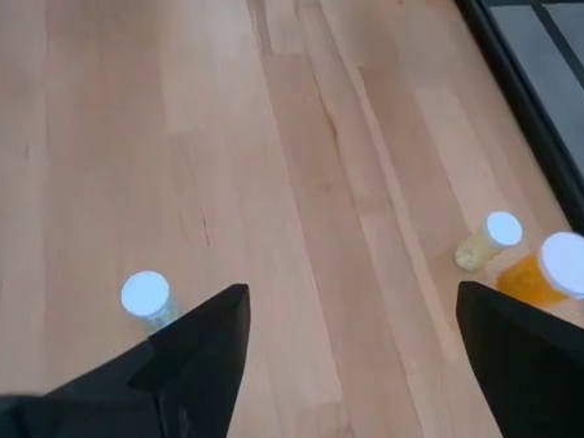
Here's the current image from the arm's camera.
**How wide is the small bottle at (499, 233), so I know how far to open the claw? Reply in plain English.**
Around 2.3 cm, I'd say.

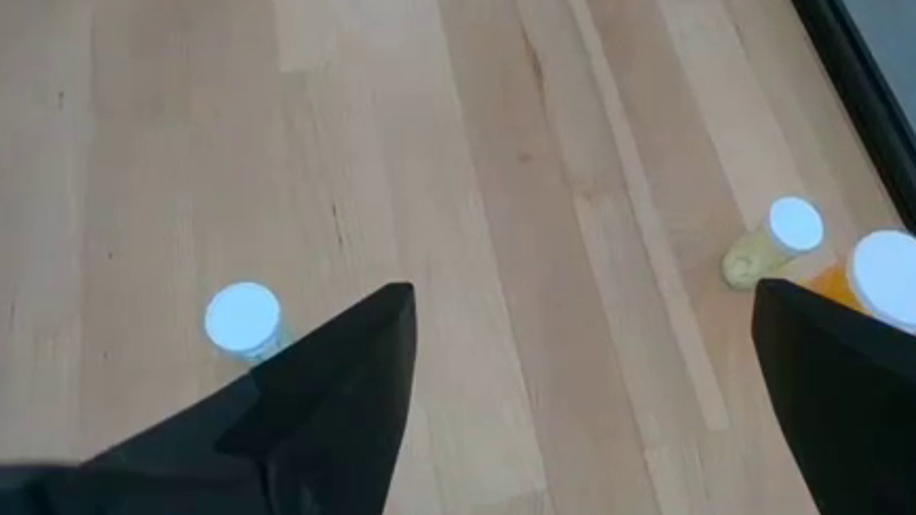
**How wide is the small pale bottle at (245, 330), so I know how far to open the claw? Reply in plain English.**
Around 2.7 cm, I'd say.

